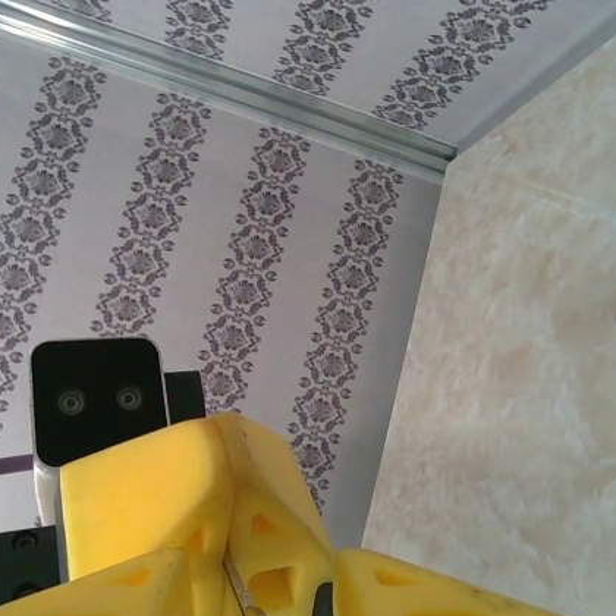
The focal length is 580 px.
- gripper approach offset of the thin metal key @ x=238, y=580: 0.5 cm
